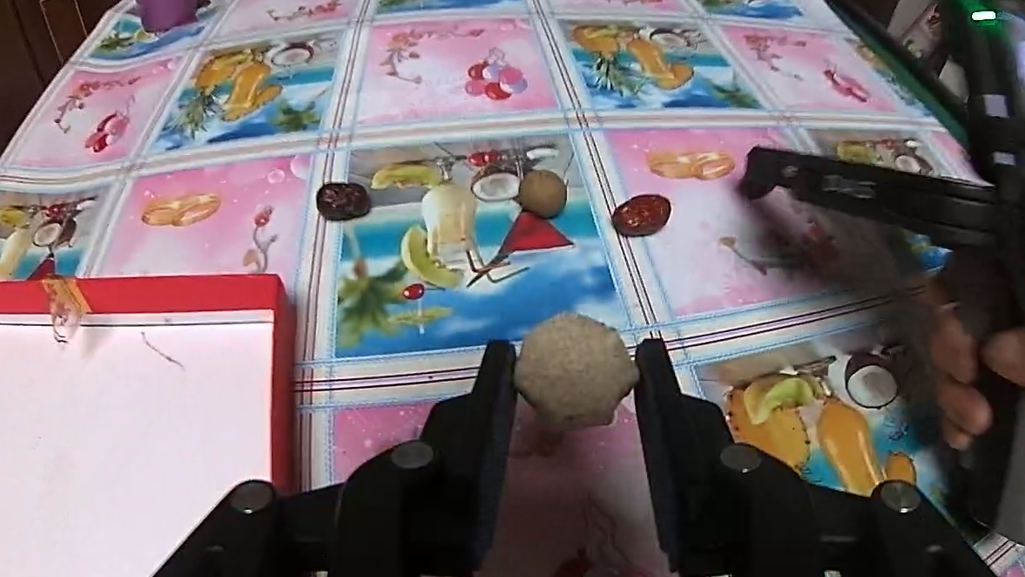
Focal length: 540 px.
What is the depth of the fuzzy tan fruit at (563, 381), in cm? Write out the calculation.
Physical size ≈ 2.6 cm
Endpoints: (535, 411), (615, 330)
Size in pixels = √((615 − 535)² + (411 − 330)²) = 114 px
Distance = focal length × physical size / size in pixels = 540 × 2.6 / 114 = 12.3 cm
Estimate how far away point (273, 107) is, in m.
0.30
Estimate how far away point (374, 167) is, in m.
0.27
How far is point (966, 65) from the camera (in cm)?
13.6
